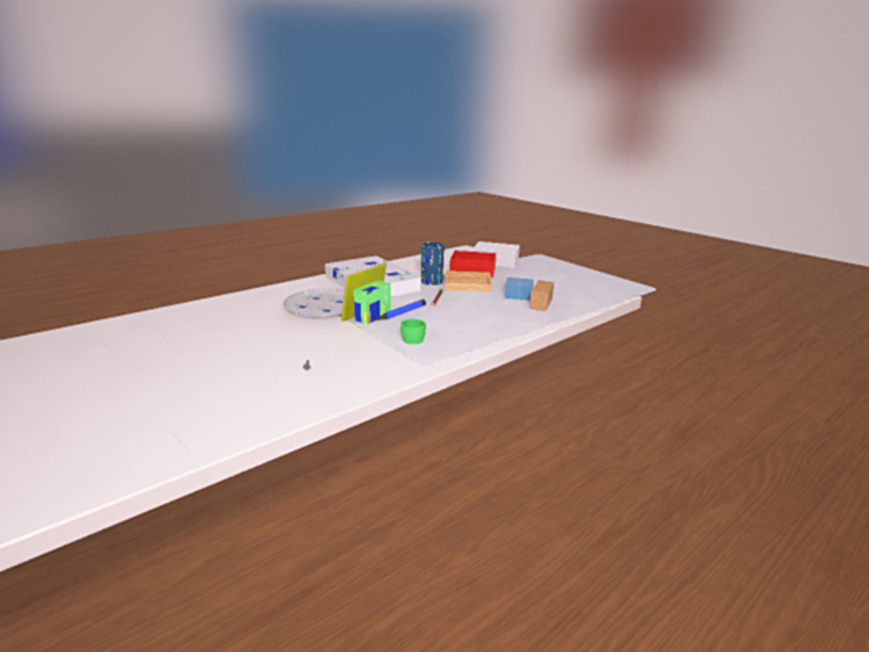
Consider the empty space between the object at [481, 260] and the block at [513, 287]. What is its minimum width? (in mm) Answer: approximately 89 mm
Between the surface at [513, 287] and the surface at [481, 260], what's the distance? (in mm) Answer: approximately 243 mm
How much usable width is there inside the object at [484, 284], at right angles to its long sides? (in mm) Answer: approximately 82 mm
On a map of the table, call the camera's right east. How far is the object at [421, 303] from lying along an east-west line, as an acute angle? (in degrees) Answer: approximately 49°
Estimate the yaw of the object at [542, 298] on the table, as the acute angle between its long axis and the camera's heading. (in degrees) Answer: approximately 19°
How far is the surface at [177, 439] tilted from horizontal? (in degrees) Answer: approximately 0°
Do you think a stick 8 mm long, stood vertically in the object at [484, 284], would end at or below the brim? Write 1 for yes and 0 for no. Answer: 1
